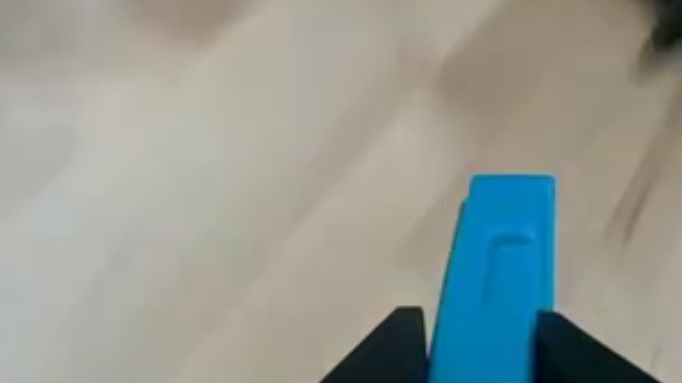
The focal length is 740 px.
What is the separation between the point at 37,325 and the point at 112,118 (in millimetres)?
96

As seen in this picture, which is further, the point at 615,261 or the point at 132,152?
the point at 615,261

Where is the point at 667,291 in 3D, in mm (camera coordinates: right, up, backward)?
(205, -62, -441)

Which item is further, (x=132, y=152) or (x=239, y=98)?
(x=239, y=98)

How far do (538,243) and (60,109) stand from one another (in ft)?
0.88

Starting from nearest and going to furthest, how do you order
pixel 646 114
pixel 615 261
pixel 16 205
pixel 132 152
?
pixel 16 205, pixel 132 152, pixel 615 261, pixel 646 114

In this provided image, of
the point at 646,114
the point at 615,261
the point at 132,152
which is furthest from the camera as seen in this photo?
the point at 646,114

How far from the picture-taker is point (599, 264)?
16.76 inches

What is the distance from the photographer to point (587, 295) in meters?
0.41

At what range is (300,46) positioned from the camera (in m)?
0.39

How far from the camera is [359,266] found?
0.36 meters

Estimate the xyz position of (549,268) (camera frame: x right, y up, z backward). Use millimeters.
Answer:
(33, -12, -115)

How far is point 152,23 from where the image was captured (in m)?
0.36

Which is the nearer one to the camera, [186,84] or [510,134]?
[186,84]

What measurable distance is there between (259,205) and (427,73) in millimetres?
135

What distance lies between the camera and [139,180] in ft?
1.10

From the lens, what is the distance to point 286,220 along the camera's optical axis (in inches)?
13.99

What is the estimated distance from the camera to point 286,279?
34.5 cm

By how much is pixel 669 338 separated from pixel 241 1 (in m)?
0.32

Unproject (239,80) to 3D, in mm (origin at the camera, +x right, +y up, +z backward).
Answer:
(-49, 55, -372)

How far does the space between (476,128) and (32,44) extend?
9.17 inches

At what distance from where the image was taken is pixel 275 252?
1.140ft

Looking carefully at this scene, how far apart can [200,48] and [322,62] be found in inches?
2.56
